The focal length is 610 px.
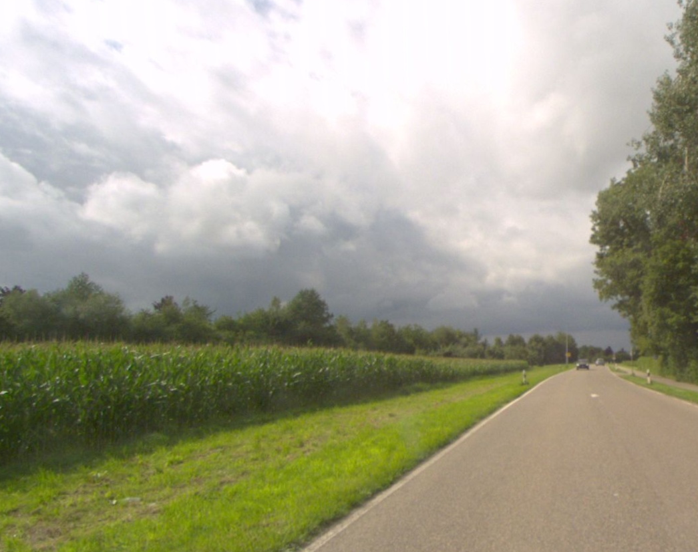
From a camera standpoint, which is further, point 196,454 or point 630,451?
point 196,454

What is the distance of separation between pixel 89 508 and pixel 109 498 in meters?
0.45

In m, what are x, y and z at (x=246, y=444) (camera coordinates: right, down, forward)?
(-1.86, 3.46, 13.39)

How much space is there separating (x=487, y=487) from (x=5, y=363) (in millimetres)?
8179

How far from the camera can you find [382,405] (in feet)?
73.1

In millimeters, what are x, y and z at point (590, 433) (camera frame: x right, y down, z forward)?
(5036, 3254, 11792)

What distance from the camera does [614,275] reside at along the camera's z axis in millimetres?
47528

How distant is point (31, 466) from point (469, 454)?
7362mm

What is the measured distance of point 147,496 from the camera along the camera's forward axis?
8854 mm

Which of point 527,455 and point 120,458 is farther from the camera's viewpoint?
point 120,458

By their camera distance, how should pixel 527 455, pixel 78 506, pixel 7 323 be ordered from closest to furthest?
pixel 78 506 < pixel 527 455 < pixel 7 323

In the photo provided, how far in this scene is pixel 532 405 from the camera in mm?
20353

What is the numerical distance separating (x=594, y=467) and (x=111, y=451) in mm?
10089

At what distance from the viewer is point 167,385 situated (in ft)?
50.9

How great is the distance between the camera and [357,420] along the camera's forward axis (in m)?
17.4

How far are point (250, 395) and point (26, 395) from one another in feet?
23.6

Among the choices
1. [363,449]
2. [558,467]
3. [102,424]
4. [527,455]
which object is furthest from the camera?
[102,424]

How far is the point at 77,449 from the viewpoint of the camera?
14.3 m

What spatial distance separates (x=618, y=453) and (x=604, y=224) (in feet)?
150

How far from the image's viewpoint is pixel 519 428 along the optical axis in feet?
45.1

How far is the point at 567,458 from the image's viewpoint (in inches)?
366

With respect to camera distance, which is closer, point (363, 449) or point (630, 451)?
point (630, 451)

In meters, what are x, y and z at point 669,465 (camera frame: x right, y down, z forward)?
(4.66, 2.74, 7.82)
